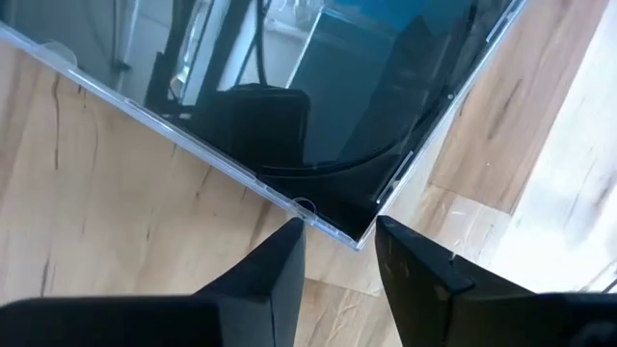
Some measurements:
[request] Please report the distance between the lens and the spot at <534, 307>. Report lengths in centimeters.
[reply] approximately 3.9 cm
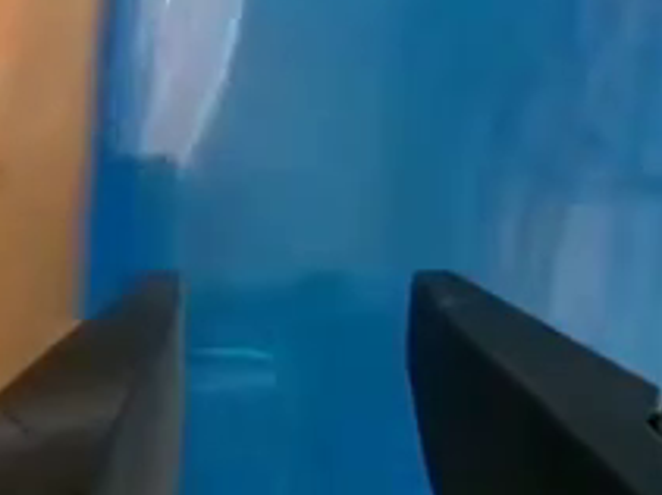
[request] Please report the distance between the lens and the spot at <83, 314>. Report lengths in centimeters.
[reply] approximately 13.1 cm
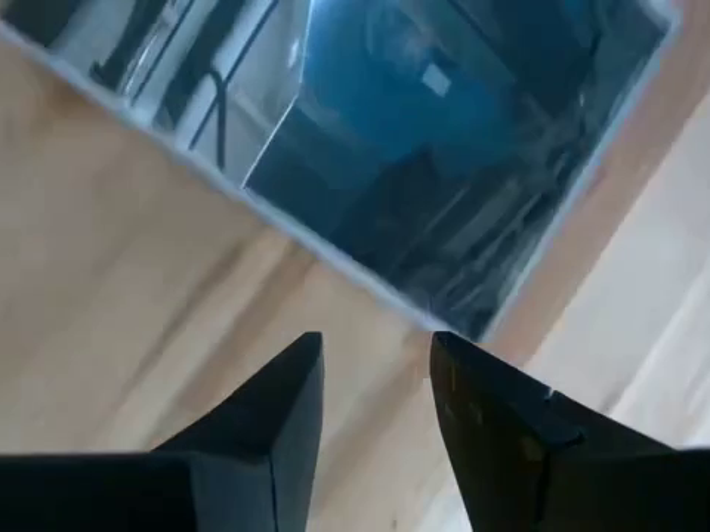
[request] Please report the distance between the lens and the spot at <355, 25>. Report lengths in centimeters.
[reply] approximately 13.0 cm
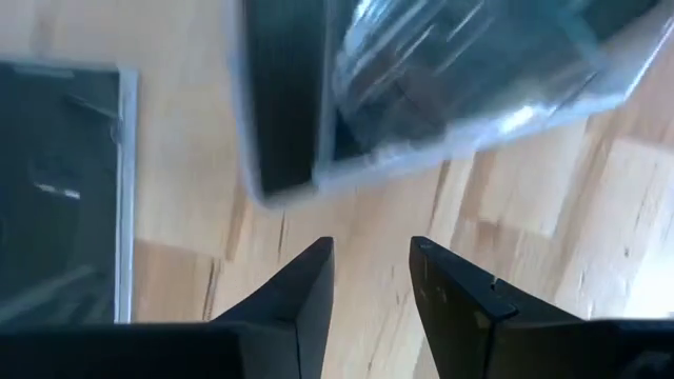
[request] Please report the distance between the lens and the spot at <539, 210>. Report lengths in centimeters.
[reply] approximately 14.9 cm
